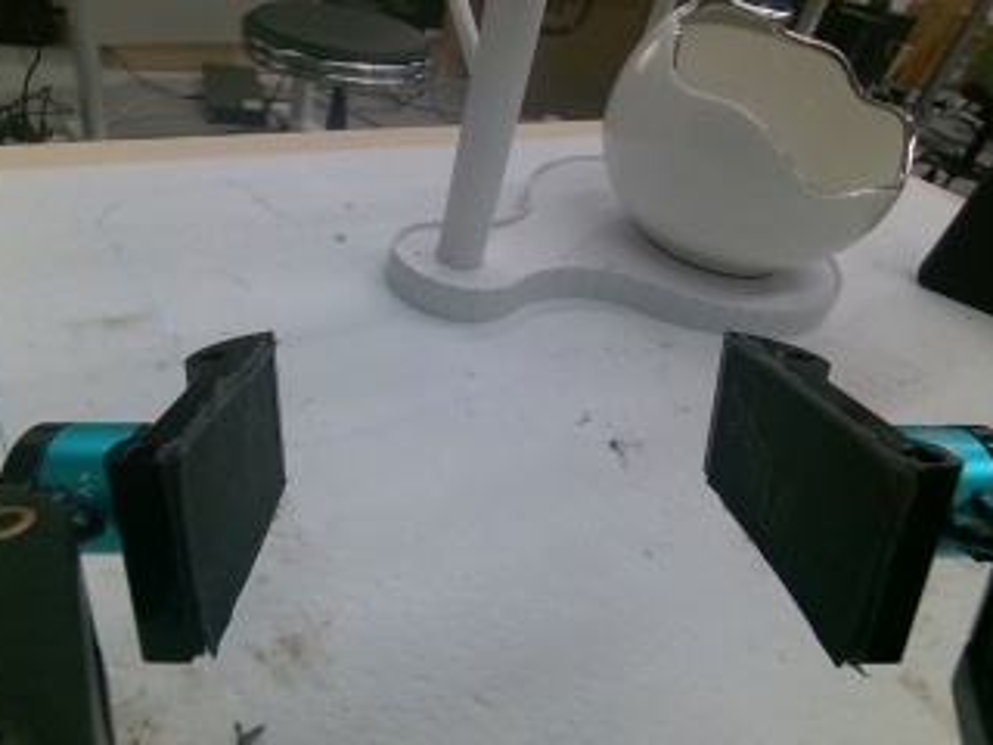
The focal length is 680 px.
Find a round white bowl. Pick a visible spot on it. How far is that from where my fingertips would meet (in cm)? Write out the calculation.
Where the fingertips would meet: at (495, 417), depth: about 11.4 cm
Round white bowl: at (758, 156), depth: about 26.2 cm
Forward = object depth - fingertip depth = 26.2 - 11.4 = 14.8 cm
Right of the fingertips: about 11.6 cm
Down from the fingertips: about -9.2 cm
Straight-line distance = sqrt(forward^2 + right^2 + down^2) = sqrt(14.8^2 + 11.6^2 + (-9.2)^2) = 20.9 cm
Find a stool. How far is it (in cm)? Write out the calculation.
Location: (342, 48)
Edges: (265, 66), (432, 66)
Size in the image = 432 - 265 = 167 px
Actual size: about 26.6 cm
Distance = focal length * actual size / size in the image = 680 * 26.6 / 167 = 108.3 cm
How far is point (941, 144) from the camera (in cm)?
327.4
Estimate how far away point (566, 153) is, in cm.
44.7
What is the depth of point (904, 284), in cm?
39.1
